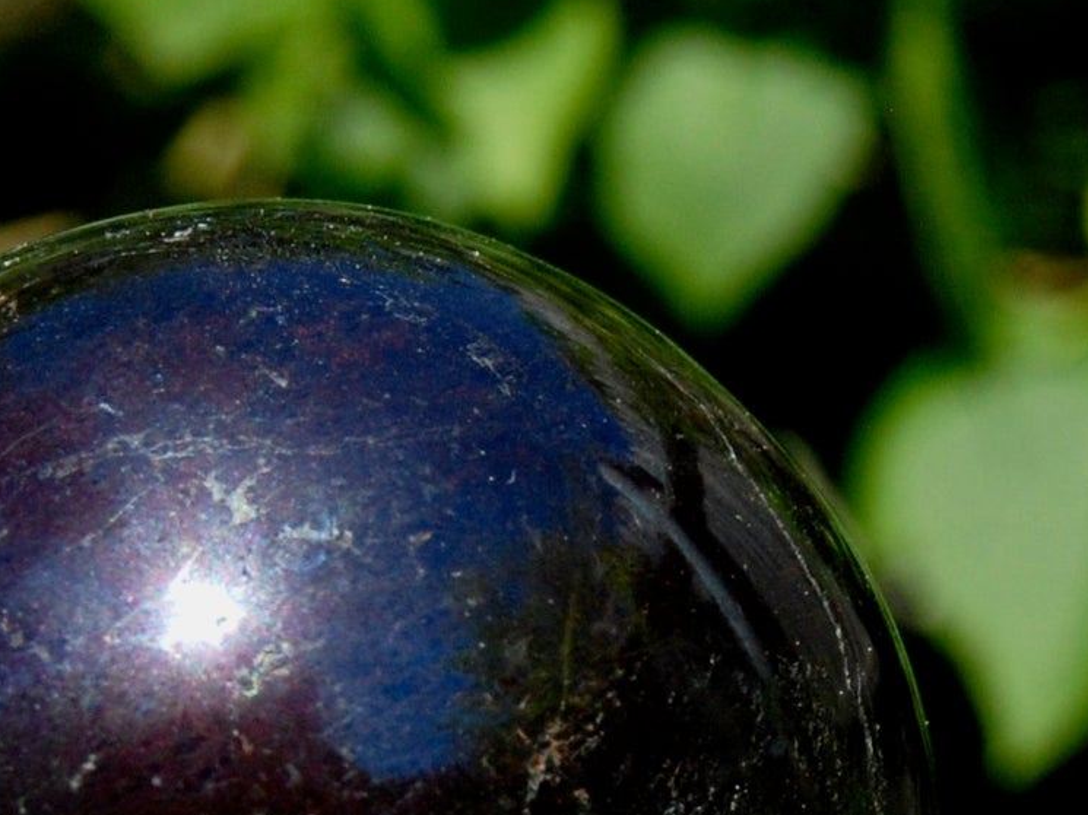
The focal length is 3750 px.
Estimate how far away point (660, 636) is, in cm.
22.8
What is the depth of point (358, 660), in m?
0.223
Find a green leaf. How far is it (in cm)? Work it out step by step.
Position in the image: (1008, 526)
Endpoints: (1004, 361), (1017, 777)
Size in the image = √((1017 − 1004)² + (777 − 361)²) = 416 px
True size ≈ 3.5 cm
Depth = focal length × true size / size in the image = 3750 × 3.5 / 416 = 31.6 cm
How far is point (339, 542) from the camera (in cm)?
22.6
